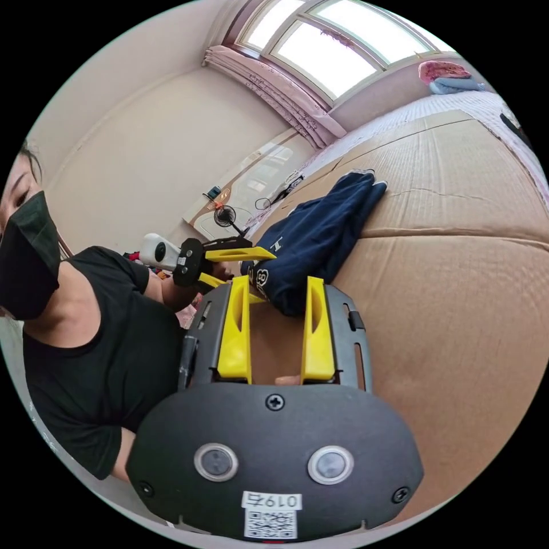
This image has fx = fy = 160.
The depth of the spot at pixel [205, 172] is 133.2 cm.
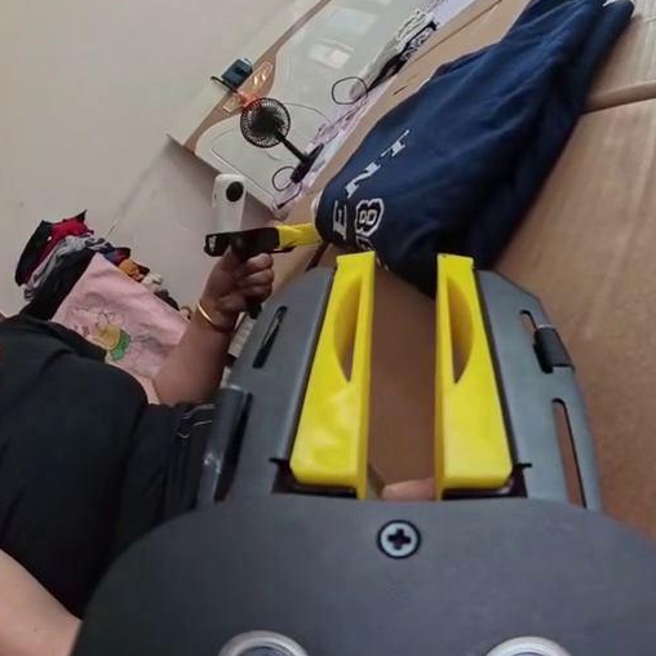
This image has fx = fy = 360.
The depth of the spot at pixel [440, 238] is 18.1 cm.
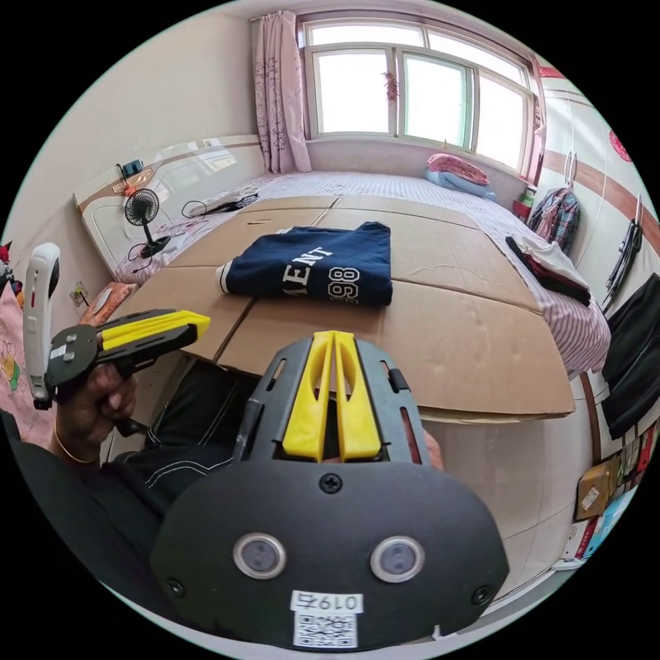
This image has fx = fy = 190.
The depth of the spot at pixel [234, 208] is 81.1 cm.
